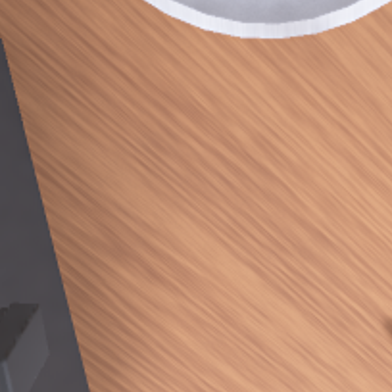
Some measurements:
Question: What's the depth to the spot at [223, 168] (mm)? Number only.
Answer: 201

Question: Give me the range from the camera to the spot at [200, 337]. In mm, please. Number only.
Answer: 227

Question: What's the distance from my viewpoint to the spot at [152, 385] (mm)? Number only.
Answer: 238

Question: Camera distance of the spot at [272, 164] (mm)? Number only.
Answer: 198

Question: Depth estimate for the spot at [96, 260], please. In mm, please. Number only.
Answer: 221

